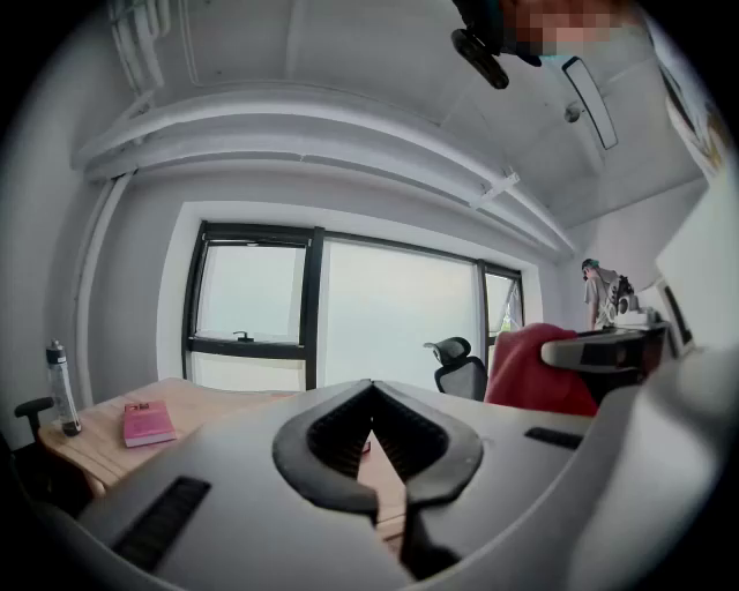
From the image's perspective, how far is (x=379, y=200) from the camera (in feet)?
3.662

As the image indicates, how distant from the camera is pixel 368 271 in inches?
55.22

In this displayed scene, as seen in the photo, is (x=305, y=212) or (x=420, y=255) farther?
(x=420, y=255)

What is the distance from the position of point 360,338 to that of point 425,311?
623 mm

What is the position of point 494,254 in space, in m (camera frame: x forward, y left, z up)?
(1.528, -1.279, 0.408)

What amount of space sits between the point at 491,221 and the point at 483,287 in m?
0.685

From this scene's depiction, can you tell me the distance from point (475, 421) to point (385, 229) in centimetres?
131.6

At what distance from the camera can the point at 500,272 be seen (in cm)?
179.4

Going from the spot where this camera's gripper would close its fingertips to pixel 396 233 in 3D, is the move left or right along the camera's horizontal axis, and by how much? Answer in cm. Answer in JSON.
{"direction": "right", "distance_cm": 20.9}

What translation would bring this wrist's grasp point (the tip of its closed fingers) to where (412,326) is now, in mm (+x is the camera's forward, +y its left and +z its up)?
(1326, -363, -214)

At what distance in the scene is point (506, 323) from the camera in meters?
1.848

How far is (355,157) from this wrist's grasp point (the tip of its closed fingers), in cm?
108.1

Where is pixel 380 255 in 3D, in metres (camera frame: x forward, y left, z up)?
(1.453, -0.098, 0.330)

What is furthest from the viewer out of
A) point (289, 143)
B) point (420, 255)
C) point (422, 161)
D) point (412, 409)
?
point (420, 255)

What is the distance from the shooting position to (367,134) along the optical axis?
0.743 m

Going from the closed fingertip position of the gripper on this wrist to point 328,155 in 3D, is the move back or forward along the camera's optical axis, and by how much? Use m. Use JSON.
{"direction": "forward", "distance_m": 0.683}

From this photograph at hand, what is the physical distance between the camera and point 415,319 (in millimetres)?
1451

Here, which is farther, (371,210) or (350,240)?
(350,240)

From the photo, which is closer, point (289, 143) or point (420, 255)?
point (289, 143)

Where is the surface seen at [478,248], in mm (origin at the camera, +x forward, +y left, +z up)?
(1447, -1024, 428)

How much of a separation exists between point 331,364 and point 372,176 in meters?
1.335

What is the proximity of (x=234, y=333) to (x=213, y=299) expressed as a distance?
31.2cm

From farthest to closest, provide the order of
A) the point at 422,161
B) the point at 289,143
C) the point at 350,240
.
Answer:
the point at 350,240 > the point at 422,161 > the point at 289,143

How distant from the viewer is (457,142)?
72.9 cm

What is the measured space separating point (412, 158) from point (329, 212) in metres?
0.602

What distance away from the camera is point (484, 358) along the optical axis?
5.037 ft

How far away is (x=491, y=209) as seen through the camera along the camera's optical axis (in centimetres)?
117.4
